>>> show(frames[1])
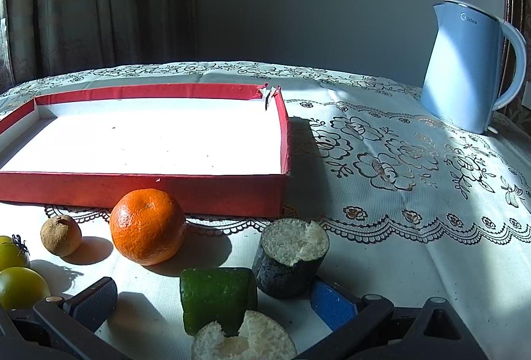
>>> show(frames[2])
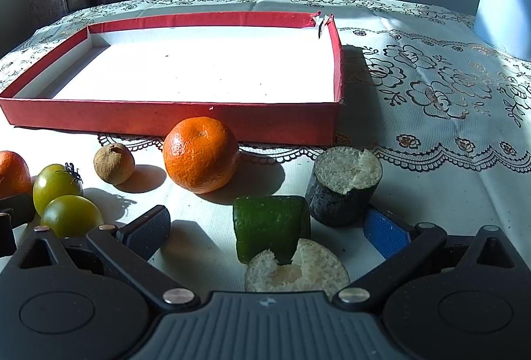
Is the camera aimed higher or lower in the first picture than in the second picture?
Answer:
higher
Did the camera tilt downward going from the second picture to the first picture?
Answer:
no
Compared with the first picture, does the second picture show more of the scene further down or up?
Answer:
down
